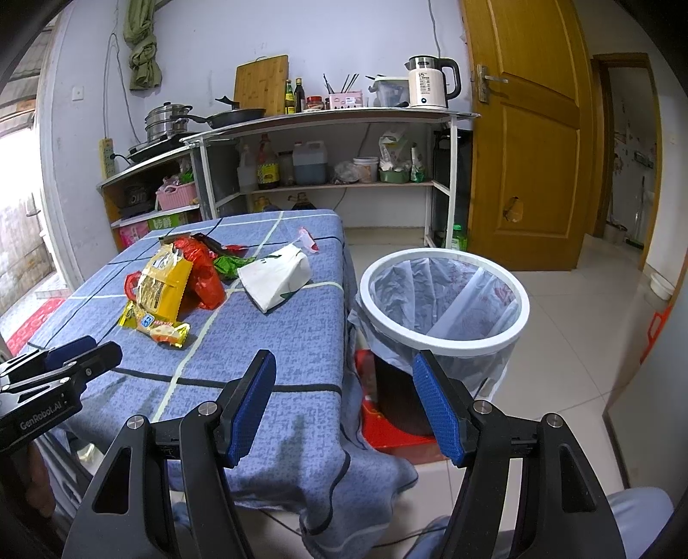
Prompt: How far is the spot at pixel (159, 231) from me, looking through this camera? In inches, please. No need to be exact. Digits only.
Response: 25

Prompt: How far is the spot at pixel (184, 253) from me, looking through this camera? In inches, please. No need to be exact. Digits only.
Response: 11

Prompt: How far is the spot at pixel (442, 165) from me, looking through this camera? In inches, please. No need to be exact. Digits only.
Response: 44

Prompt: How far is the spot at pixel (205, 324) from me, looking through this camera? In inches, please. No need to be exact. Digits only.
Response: 10

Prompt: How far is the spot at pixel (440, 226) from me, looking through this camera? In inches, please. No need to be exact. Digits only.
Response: 49

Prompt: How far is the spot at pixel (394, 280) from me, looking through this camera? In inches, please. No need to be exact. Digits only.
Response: 17

